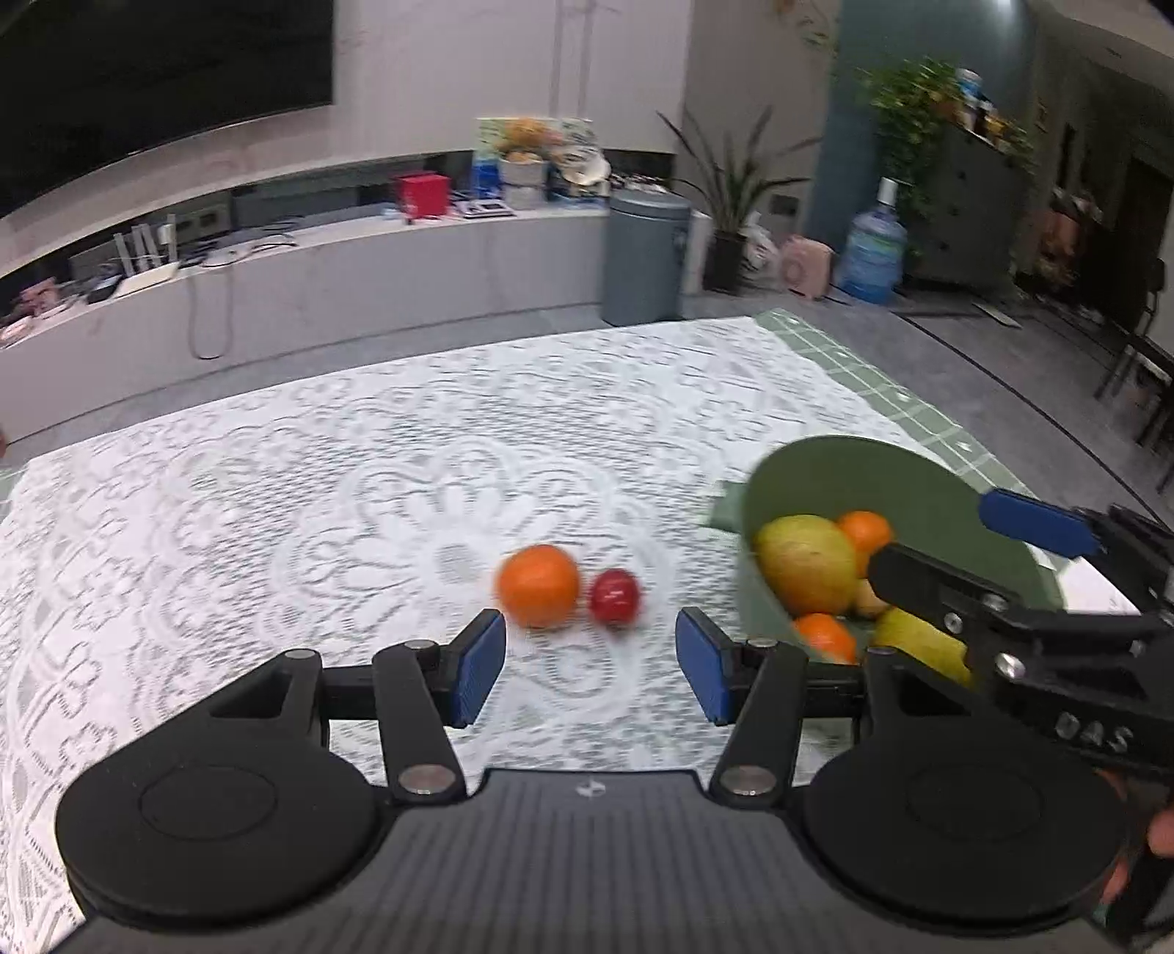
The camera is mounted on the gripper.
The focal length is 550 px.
Width-wise, the small red fruit near [614, 596] comes in at 29 millimeters.
The depth of the small red fruit near [614, 596] is 291 millimeters.
Between the large yellow-green pear near [803, 561] and the green bowl near [866, 470], the lens is nearest to the large yellow-green pear.
